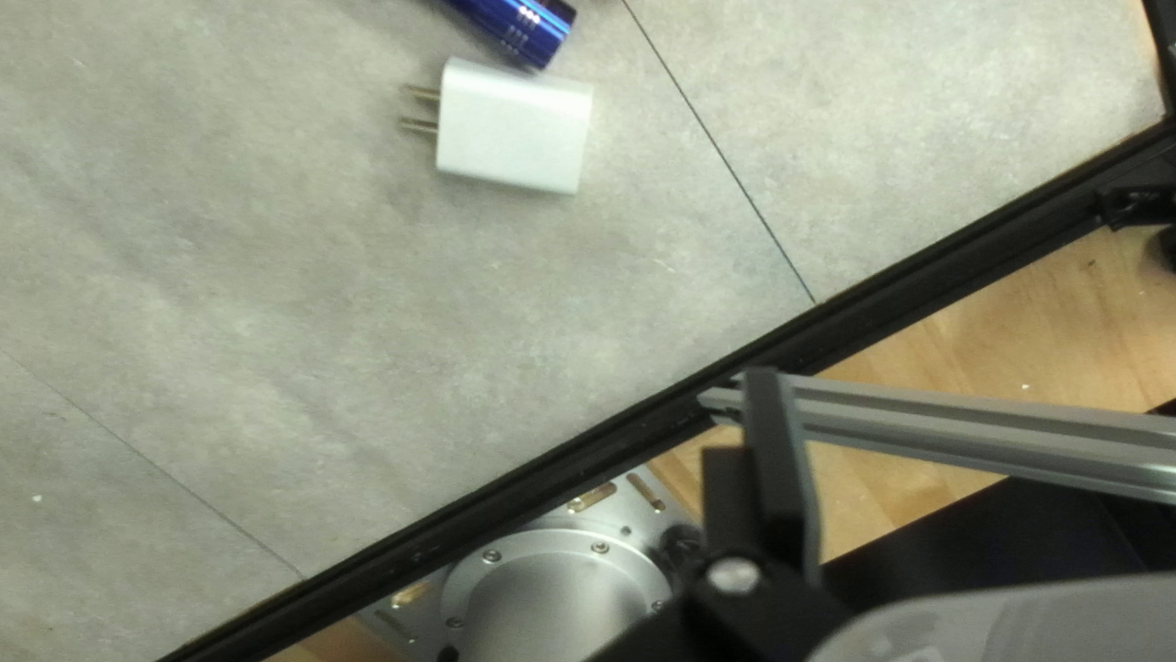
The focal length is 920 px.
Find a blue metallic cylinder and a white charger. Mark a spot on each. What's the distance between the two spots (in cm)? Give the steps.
Blue metallic cylinder: at (530, 33), depth: about 31.1 cm
White charger: at (508, 128), depth: about 32.5 cm
Gap across the image: about 3.0 cm
Depth gap = 32.5 - 31.1 = 1.4 cm
Total distance = sqrt(gap across the image^2 + depth gap^2) = sqrt(3.0^2 + 1.4^2) = 3.3 cm
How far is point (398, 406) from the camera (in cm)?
42.0
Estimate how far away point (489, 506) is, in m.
0.447
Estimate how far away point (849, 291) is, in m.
0.402
